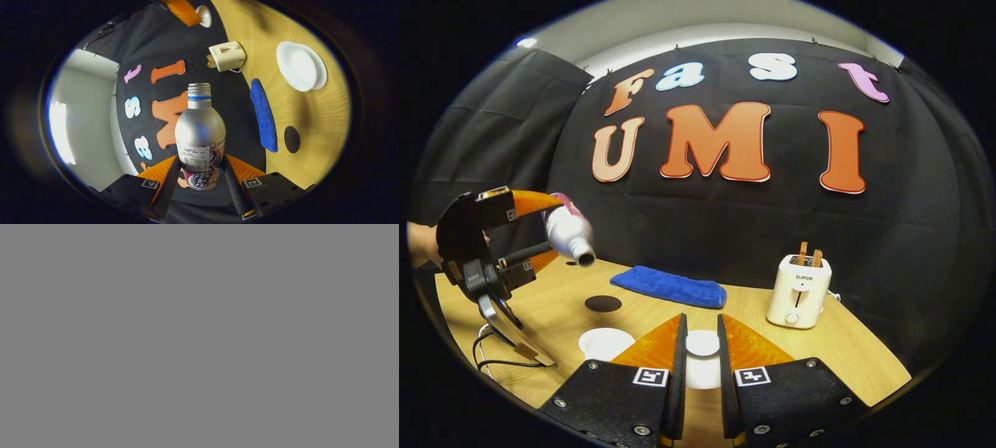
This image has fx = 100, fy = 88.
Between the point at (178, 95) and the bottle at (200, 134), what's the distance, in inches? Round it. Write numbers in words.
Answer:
Twenty-two inches
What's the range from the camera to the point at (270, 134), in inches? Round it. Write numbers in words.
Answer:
Twelve inches
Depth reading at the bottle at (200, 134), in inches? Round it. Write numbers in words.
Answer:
Four inches
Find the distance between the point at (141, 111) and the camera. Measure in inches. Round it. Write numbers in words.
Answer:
Twenty-nine inches
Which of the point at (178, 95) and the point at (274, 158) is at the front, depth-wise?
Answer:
The point at (274, 158)
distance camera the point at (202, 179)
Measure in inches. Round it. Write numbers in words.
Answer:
Four inches
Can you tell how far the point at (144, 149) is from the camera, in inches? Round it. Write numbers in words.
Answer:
Twenty-nine inches
